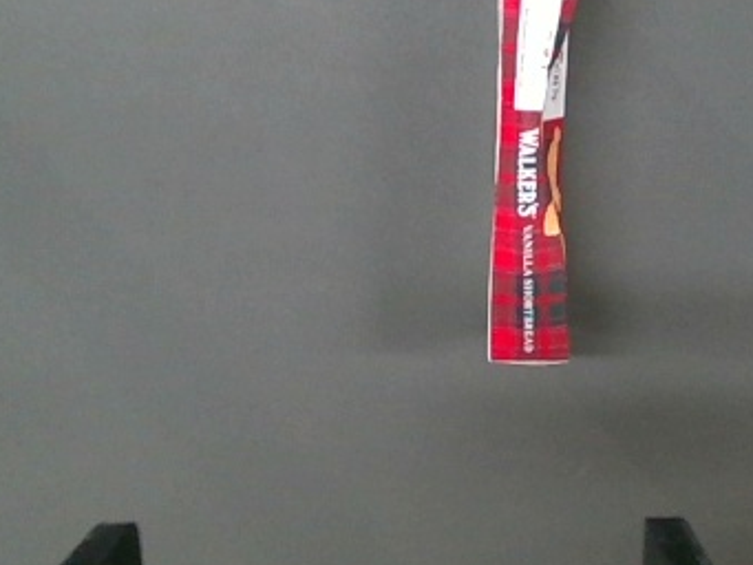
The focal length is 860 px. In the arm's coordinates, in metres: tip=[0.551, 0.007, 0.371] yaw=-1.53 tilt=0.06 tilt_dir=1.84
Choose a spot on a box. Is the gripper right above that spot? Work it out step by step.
Box: at (537, 153)
Spot straight below the gripper: (461, 231)
Error right in the picture ≈ 0.040 m
Error up in the picture ≈ 0.053 m
Picture right, in the arm's axes = (cos(yaw), sin(yaw)) = (cos(-1.53), sin(-1.53)) = (0.041, -0.999)
Picture up, in the arm's axes = (-sin(yaw), cos(yaw)) = (0.999, 0.041)
Move = error right × picture right + error up × picture up = 0.040 × (0.041, -0.999) + 0.053 × (0.999, 0.041) = (0.055, -0.038) m
New position = tip + move = (0.551, 0.007) + (0.055, -0.038) = (0.606, -0.031) m
Length of the move = √(0.055² + (-0.038)²) = 0.067 m
Lined up (within 0.02 m)? 0.067 ≥ 0.02, so no
